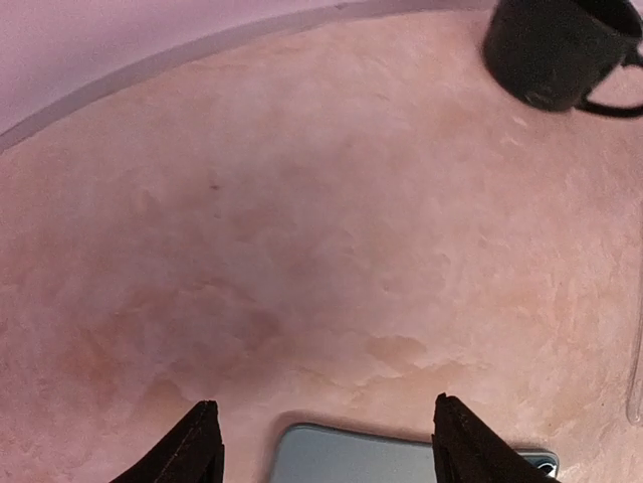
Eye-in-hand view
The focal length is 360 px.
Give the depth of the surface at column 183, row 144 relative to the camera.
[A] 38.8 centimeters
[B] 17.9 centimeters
[B]
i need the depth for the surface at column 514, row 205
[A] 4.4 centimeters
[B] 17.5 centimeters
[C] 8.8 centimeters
[B]
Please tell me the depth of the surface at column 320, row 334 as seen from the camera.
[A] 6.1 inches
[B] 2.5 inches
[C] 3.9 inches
[A]
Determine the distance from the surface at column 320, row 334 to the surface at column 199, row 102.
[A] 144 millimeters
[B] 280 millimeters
[A]
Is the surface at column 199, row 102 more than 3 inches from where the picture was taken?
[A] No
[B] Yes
[B]
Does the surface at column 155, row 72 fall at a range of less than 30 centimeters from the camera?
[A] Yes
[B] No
[A]
